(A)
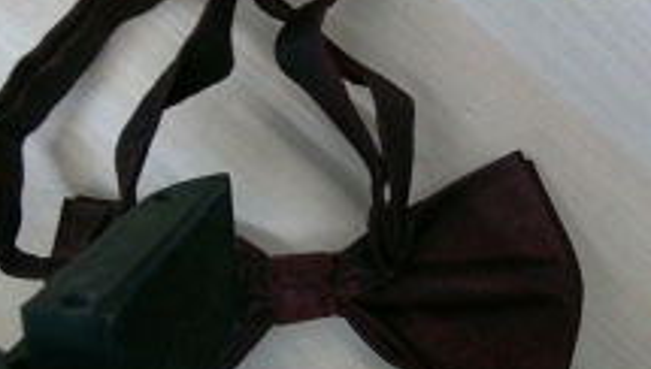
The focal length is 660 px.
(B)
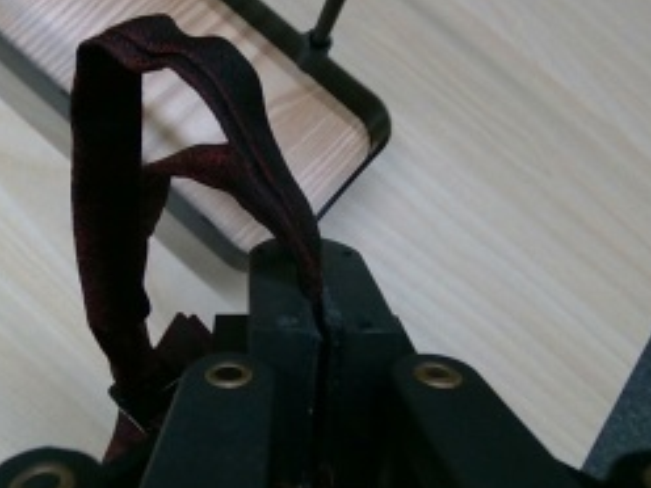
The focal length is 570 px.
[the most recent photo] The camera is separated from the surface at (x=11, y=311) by 8.8 in.
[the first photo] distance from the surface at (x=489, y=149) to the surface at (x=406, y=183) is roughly 0.9 in
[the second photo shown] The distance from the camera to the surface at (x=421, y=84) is 12.3 in.
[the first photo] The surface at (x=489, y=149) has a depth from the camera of 6.3 in.
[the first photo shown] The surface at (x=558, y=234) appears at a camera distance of 6.0 in.
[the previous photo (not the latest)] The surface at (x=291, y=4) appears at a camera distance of 6.5 in.
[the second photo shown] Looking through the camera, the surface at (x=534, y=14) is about 13.7 in away.
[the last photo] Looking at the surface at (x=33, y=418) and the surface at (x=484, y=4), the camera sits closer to the surface at (x=33, y=418).
